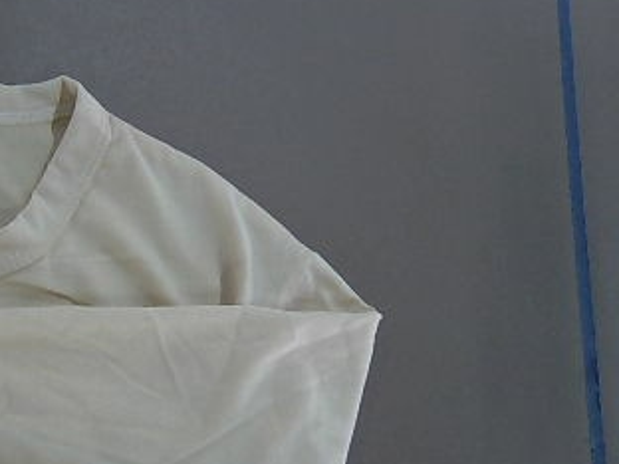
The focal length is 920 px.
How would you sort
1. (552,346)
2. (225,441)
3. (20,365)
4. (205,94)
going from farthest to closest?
(552,346) → (205,94) → (225,441) → (20,365)

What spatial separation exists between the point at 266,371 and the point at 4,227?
0.123 metres

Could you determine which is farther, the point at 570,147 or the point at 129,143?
the point at 570,147

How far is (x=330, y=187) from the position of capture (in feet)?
1.445

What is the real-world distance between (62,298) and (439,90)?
23.9cm

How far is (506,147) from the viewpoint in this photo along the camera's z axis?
0.513 meters

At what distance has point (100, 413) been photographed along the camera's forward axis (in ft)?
1.155

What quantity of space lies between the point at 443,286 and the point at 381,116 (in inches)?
3.59

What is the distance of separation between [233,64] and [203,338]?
0.131 metres

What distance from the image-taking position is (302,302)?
0.412 metres

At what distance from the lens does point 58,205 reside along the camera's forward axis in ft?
1.183

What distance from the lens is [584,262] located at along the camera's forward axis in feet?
1.721

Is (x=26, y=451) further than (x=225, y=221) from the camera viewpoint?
No

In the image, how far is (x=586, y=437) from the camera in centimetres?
49.3

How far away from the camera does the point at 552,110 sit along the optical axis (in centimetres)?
54.1

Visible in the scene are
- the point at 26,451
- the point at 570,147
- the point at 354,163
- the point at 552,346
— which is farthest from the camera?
the point at 570,147

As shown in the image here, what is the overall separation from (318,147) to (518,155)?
0.441ft

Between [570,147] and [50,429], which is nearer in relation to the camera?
[50,429]

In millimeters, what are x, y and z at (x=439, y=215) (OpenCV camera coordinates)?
(66, -9, 474)

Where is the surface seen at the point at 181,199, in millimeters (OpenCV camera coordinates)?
(-54, -14, 390)

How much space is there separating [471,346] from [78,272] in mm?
205

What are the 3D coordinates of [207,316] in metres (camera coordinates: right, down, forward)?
(-0.042, 0.035, 0.380)

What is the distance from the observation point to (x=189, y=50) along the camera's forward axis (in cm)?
41.5
